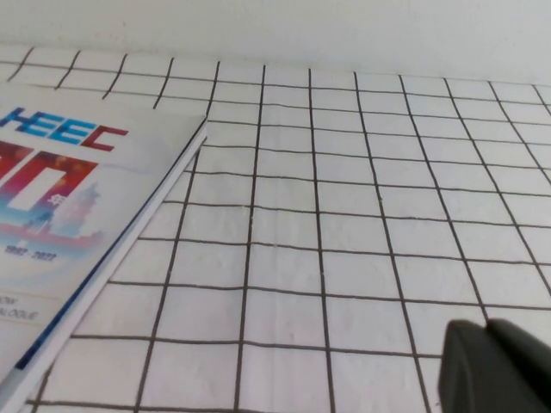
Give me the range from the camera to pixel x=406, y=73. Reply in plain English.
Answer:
I'd say 57.5 cm.
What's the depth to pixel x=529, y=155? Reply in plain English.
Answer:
I'd say 47.0 cm.
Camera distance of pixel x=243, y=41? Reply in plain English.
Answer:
Roughly 55.0 cm.
